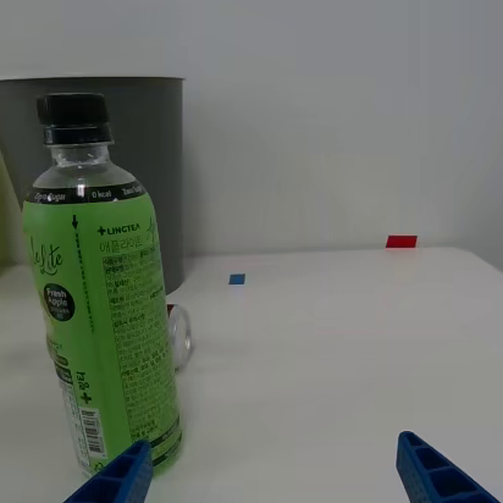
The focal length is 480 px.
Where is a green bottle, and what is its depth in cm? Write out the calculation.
Location: (101, 322)
Edge pixels: (38, 293), (162, 267)
Apparent size = √((162 - 38)² + (293 - 267)²) = 127 px
Actual size ≈ 6.1 cm
Depth = focal length · actual size / apparent size = 480 · 6.1 / 127 = 23.1 cm
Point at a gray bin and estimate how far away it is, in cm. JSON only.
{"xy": [143, 162], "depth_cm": 47.0}
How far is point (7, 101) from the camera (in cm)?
41.6
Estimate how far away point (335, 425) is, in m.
0.327
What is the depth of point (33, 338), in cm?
45.6
